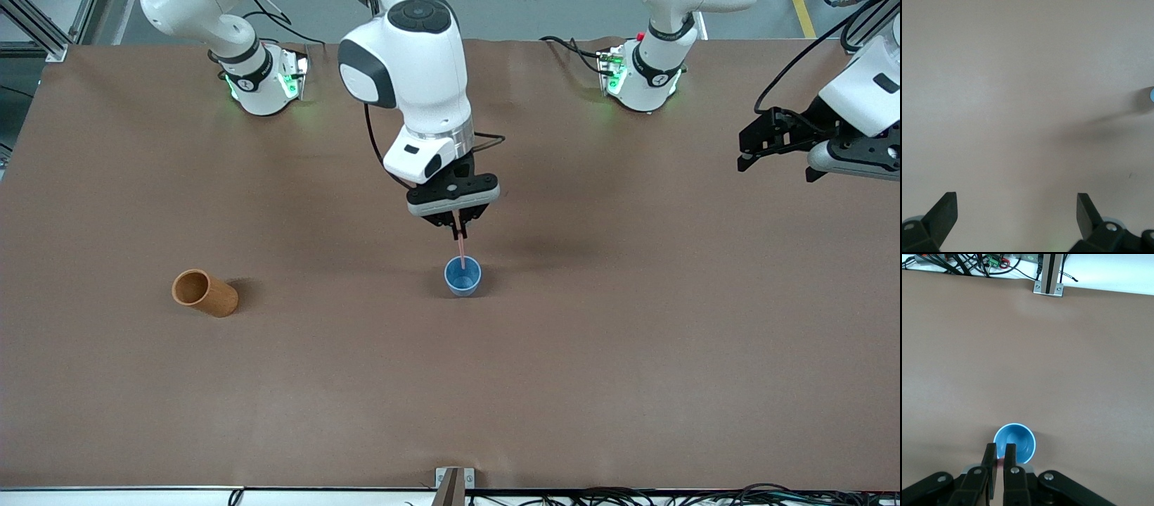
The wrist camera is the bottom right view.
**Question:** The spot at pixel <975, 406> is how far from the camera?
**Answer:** 499 mm.

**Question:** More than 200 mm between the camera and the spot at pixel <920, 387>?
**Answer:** Yes.

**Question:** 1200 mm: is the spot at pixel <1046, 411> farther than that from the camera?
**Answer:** No.

